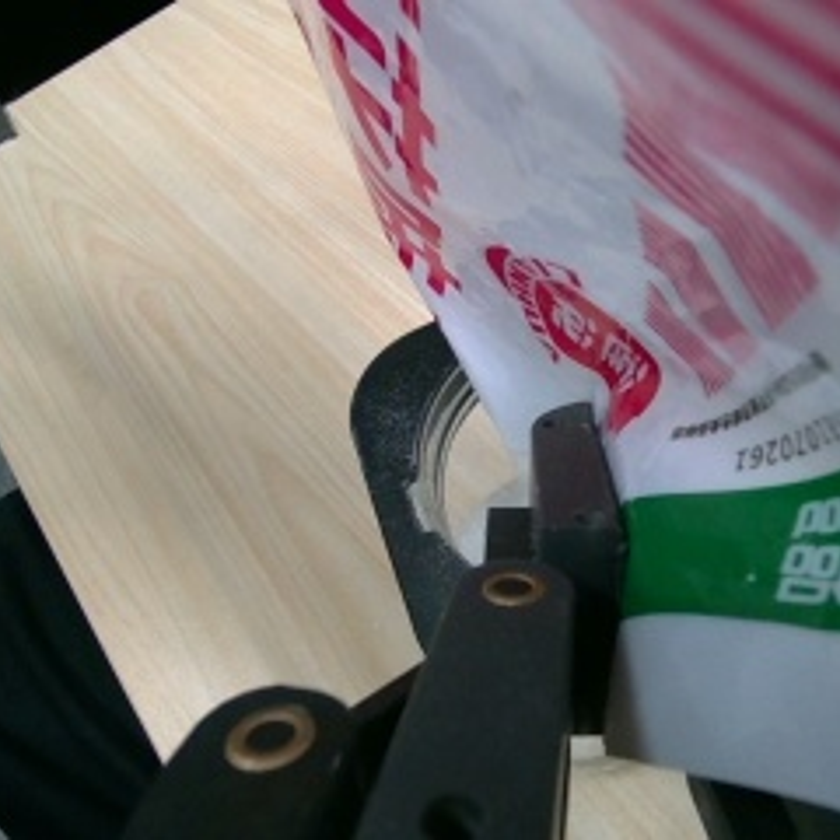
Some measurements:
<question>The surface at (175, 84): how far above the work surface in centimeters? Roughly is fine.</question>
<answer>~0 cm</answer>
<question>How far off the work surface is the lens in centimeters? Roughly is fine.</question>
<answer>~20 cm</answer>
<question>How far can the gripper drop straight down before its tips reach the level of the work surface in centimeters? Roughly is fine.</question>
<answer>~10 cm</answer>
